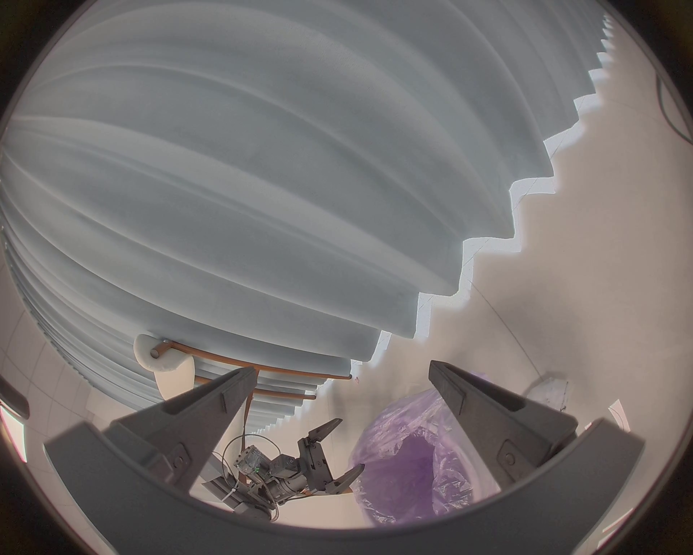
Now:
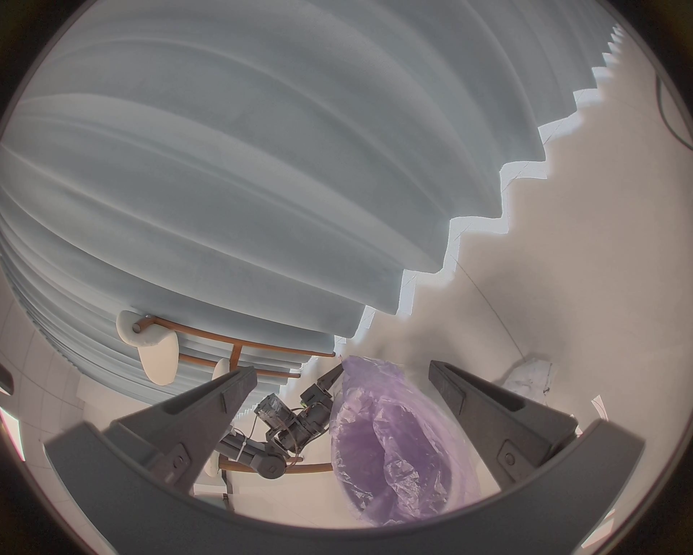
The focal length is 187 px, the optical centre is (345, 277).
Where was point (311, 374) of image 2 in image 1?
[327, 396]
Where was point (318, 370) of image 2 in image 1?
[334, 394]
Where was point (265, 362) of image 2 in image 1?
[281, 384]
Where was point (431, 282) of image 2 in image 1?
[447, 304]
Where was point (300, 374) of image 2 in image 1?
[315, 396]
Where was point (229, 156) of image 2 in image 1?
[245, 192]
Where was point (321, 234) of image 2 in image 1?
[337, 263]
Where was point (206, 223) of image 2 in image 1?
[224, 256]
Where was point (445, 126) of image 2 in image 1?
[456, 154]
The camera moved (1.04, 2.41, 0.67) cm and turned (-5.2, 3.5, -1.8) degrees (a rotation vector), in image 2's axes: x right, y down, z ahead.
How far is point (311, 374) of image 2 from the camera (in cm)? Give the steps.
In image 1: (327, 396)
Lens distortion: too large to triangulate
Depth by eye ~ 84.9 cm
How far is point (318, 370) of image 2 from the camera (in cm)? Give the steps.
In image 1: (334, 394)
Lens distortion: too large to triangulate
Depth by eye ~ 81.7 cm
